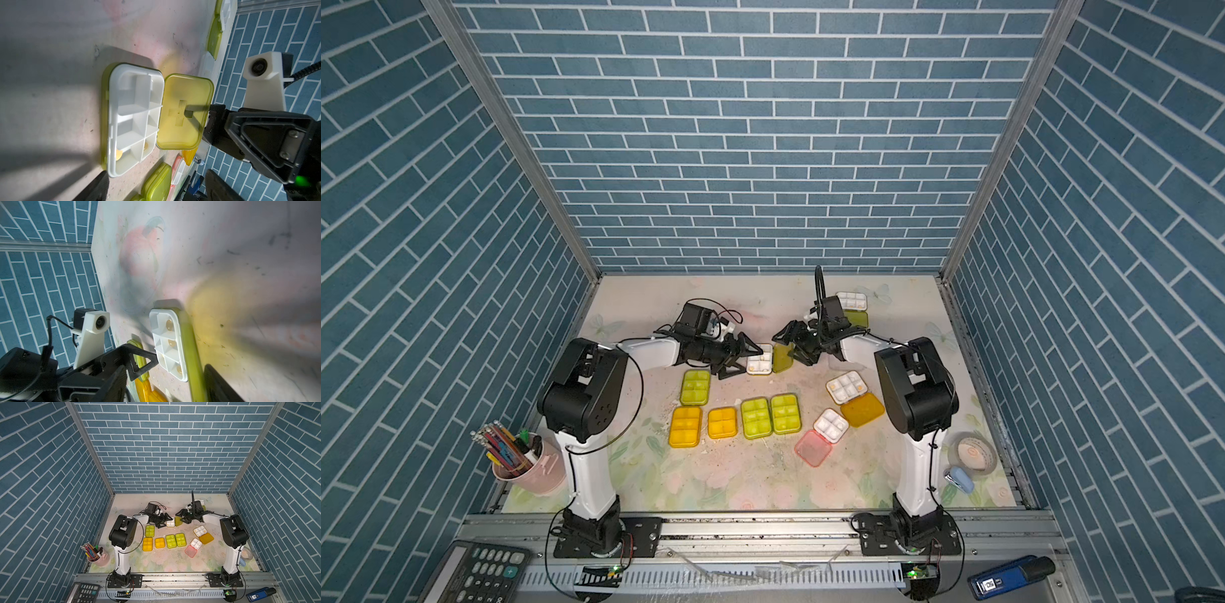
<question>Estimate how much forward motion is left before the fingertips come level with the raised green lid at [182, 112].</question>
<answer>6.6 cm</answer>
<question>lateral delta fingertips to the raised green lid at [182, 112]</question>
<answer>right: 3.4 cm</answer>
